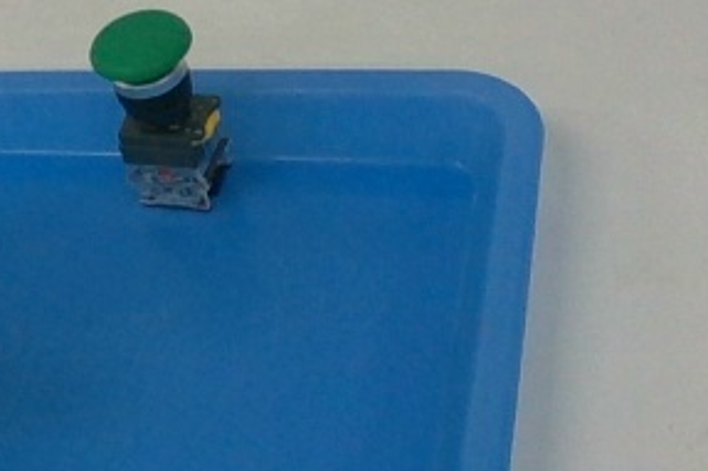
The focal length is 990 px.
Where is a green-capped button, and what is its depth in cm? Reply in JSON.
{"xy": [144, 43], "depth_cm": 35.6}
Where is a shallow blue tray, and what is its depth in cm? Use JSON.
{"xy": [287, 363], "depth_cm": 34.9}
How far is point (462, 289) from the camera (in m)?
0.351
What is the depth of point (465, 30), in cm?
44.5
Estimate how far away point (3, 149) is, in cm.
45.5
